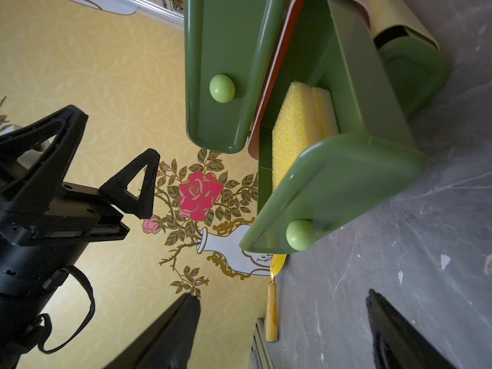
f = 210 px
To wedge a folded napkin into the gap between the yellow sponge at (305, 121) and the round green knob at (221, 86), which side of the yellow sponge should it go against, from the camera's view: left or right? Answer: Left
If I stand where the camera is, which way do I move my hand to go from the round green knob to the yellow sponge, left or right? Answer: Right
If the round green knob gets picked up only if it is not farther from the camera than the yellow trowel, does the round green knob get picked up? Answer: Yes
